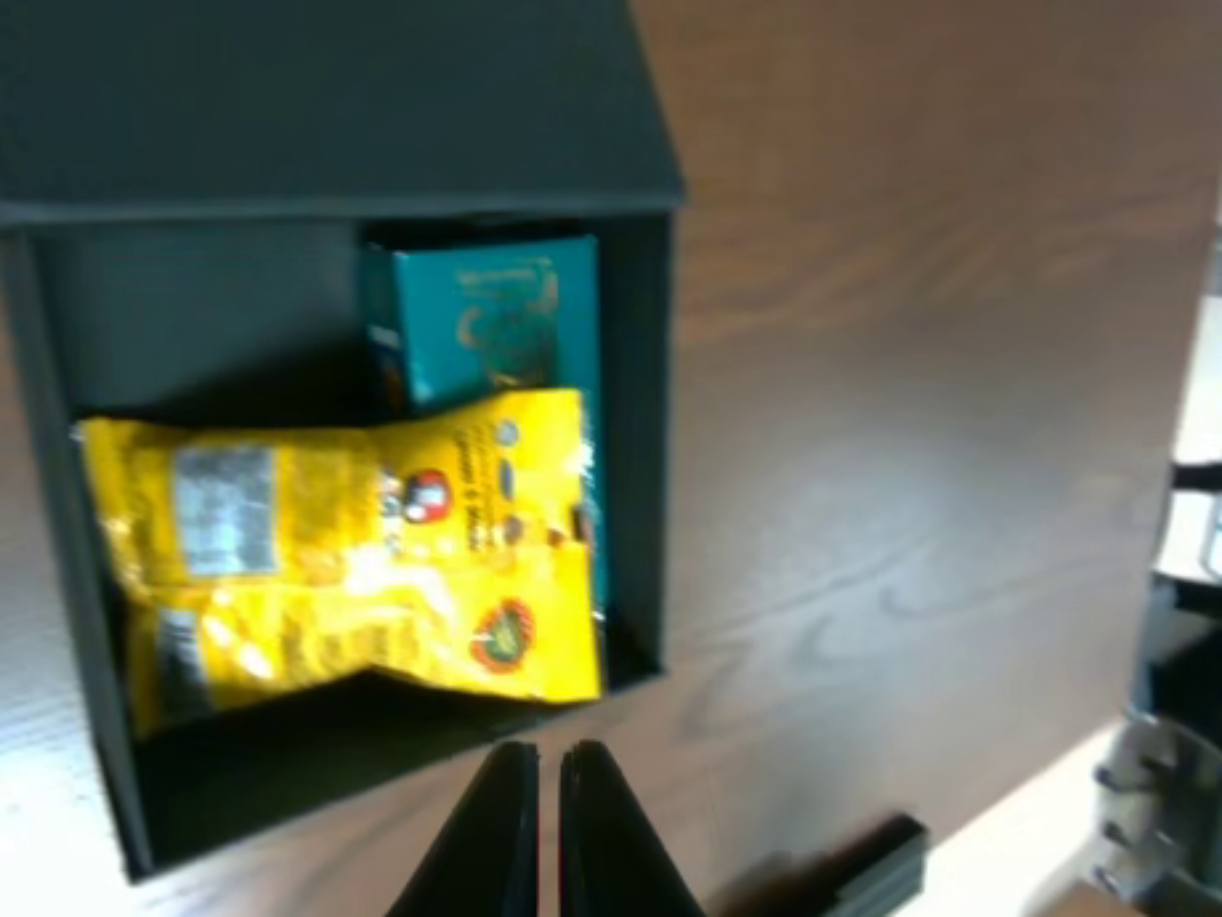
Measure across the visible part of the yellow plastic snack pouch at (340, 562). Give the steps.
Real size ~ 15.9 cm
Opposite edges: (117, 578), (588, 545)
Apparent size = sqrt((588 - 117)**2 + (578 - 545)**2) = 472 px
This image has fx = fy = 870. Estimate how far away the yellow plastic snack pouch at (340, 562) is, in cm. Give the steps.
Distance = focal length * real size / apparent size = 870 * 15.9 / 472 = 29.3 cm
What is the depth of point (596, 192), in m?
0.27
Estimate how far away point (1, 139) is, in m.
0.19
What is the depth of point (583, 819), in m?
0.07
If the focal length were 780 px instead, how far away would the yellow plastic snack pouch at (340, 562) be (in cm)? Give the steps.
Distance = focal length * real size / apparent size = 780 * 15.9 / 472 = 26.3 cm
